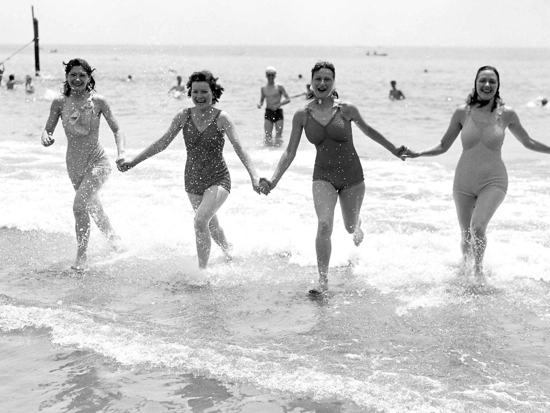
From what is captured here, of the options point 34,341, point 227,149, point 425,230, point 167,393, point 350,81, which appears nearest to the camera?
point 167,393

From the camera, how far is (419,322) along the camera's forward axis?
16.6 ft

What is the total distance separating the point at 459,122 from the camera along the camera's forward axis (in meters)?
5.86

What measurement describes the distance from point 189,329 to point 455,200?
8.94ft

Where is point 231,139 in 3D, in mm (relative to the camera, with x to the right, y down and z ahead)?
(-409, -625, 5958)

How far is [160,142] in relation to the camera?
241 inches

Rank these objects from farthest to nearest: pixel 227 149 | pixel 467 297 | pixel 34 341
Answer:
pixel 227 149
pixel 467 297
pixel 34 341

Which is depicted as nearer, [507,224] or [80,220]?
[80,220]

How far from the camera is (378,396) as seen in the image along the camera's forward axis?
381cm

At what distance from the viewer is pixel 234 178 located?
37.1 ft

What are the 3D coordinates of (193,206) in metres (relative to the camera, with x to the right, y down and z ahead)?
(-0.80, 0.00, 6.28)

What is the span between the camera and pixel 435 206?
9.23 m

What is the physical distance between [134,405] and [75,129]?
11.4 ft

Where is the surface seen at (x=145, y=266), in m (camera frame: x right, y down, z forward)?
(-1.34, 0.61, 6.63)

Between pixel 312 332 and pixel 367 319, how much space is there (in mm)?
541

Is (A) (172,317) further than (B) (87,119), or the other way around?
(B) (87,119)

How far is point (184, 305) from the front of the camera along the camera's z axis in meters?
5.49

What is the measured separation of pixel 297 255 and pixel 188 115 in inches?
78.7

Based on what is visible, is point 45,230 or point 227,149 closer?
point 45,230

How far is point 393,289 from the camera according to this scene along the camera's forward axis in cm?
587

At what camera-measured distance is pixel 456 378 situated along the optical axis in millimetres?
4092

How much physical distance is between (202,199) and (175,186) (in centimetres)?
449

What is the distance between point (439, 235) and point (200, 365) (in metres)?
4.36
